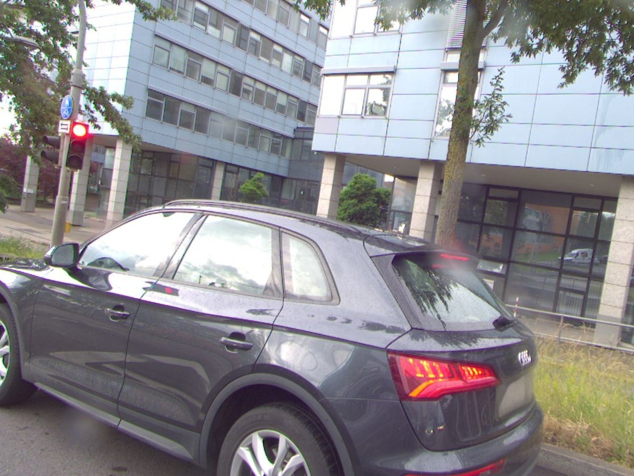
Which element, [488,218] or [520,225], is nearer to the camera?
[520,225]

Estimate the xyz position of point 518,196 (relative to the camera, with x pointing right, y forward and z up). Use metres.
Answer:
(10.04, 24.49, 1.99)

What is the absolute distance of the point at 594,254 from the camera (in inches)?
821

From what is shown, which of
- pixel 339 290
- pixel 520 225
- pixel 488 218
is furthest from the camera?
pixel 488 218

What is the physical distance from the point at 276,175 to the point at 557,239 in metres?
27.2

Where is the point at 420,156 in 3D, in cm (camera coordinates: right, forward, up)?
(404, 1961, 306)

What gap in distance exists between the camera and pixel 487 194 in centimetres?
2424

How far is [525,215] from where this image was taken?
22899 millimetres

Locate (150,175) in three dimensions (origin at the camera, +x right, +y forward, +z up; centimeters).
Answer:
(-1310, 4237, 476)

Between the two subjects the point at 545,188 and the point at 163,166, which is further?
the point at 163,166

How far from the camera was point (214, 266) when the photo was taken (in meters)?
3.41

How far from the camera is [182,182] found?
39.8m

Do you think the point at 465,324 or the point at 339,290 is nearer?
the point at 339,290

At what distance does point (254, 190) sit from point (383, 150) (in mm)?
17493

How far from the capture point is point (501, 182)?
2233 cm

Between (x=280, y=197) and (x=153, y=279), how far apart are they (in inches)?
1680

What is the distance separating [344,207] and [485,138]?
2358cm

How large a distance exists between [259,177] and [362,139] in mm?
16824

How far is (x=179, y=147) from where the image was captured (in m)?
36.8

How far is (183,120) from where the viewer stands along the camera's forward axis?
43.2 m

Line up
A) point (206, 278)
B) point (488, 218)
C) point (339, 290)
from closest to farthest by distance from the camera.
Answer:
point (339, 290) → point (206, 278) → point (488, 218)

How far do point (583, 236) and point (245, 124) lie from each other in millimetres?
27262

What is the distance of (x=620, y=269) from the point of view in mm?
15249
